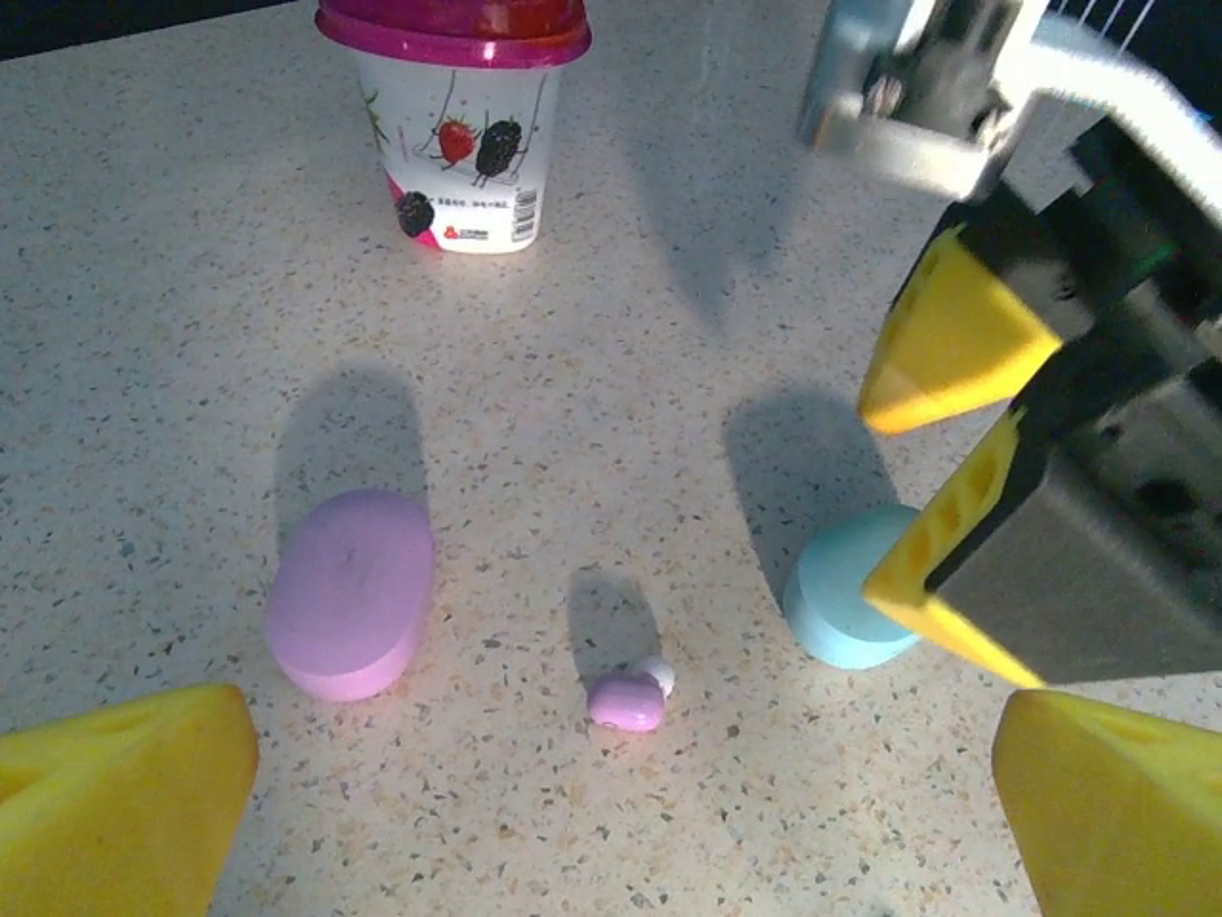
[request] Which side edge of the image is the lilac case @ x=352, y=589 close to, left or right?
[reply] left
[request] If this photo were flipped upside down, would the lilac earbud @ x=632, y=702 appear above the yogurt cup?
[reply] yes
